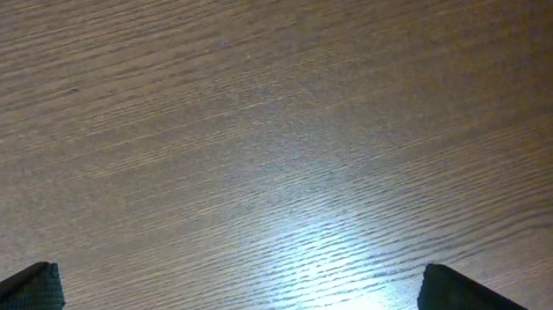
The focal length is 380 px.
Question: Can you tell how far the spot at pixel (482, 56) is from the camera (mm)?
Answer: 242 mm

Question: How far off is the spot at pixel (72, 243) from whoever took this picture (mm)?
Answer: 208 mm

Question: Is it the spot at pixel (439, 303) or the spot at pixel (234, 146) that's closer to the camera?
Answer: the spot at pixel (439, 303)

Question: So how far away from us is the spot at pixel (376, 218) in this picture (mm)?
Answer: 254 mm

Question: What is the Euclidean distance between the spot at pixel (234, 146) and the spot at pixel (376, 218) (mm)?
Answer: 106 mm

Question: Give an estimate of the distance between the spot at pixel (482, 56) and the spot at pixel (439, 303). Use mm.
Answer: 199 mm

